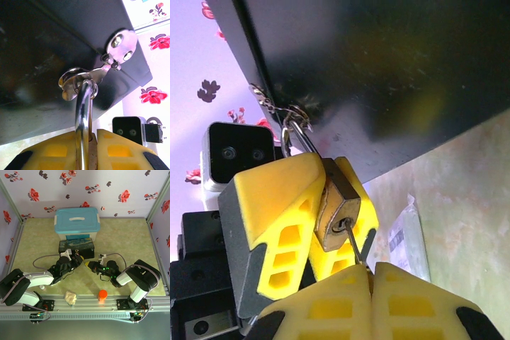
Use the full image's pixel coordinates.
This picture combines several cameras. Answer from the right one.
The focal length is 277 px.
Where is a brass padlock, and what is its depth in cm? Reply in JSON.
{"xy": [338, 204], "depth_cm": 10.0}
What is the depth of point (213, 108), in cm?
67.0
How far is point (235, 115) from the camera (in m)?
0.679
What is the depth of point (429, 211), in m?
0.309
